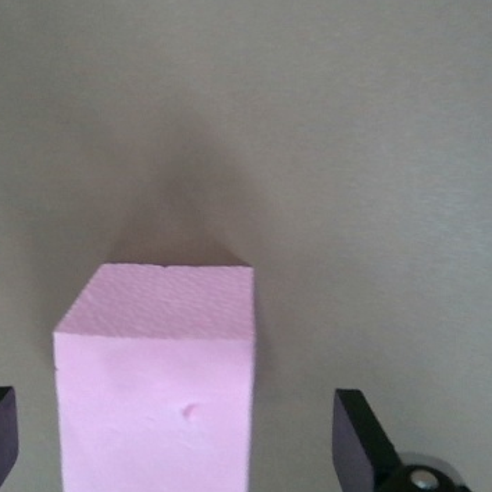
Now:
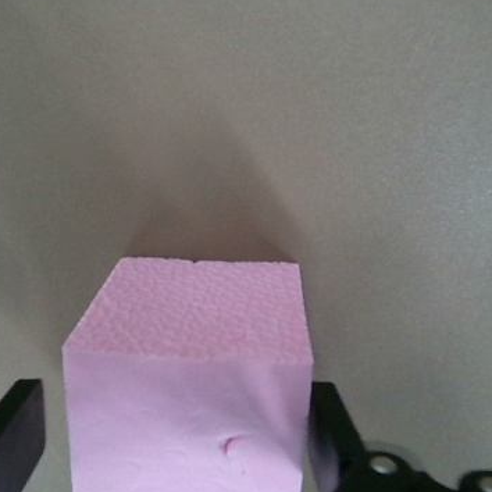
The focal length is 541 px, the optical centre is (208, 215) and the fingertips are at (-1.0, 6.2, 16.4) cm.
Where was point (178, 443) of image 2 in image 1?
[148, 411]
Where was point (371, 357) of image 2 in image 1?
[317, 346]
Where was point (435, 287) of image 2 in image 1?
[377, 285]
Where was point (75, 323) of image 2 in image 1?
[63, 314]
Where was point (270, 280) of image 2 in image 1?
[227, 280]
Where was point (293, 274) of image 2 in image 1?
[247, 275]
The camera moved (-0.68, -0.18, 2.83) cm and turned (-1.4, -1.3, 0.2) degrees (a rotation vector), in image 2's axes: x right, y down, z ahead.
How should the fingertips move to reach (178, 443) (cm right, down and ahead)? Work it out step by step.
Same point in image 1: (148, 411)
Lens distortion: small
Corrected for the turn = (148, 411) rotated by (1.4, 1.3, -0.2) degrees = (162, 396)
Disparity in y = 396 - 443 = -47 px
Pixels from centre = 396 - 215 = 181 px
Depth = (focal length * move down - pixels from centre * move ahead) / disparity = (541 * (-0.18) - 181 * 2.83) / (-47) = (-97.38 - 512.23) / (-47) = -609.61 / (-47) = 13.0 cm
Right of the camera = (x - centre x) * depth / focal length = (178 - 208) * 13.0 / 541 = -0.7 cm
Down from the camera = (y - centre y) * depth / focal length = (443 - 215) * 13.0 / 541 = 5.5 cm
Offset = (right, down, depth) - fingertips = (-0.7, 5.5, 13.0) - (-1.0, 6.2, 16.4) = (0.3, -0.7, -3.4) cm
Between the fingers? maybe
